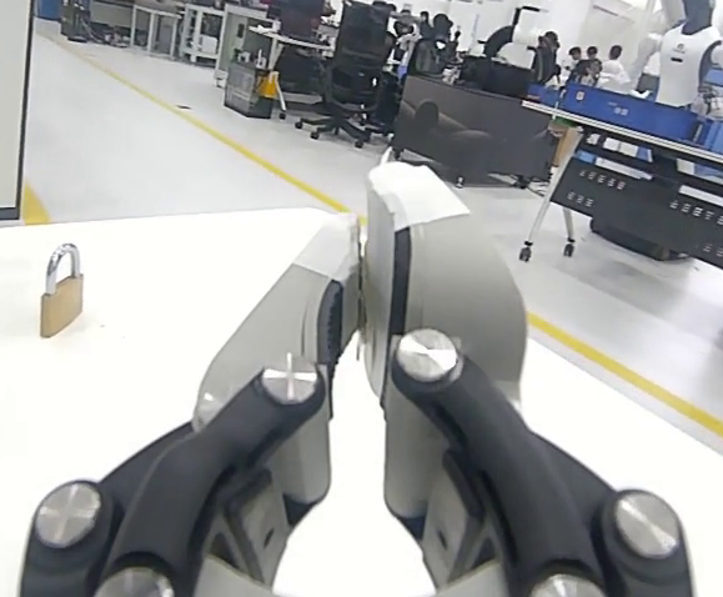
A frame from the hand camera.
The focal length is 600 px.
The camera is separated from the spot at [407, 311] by 10.1 cm.
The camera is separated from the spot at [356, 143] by 455.2 cm.
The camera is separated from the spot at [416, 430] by 9.2 cm.
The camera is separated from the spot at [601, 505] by 7.7 cm.
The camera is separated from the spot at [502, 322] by 9.9 cm.
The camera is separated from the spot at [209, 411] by 8.6 cm.
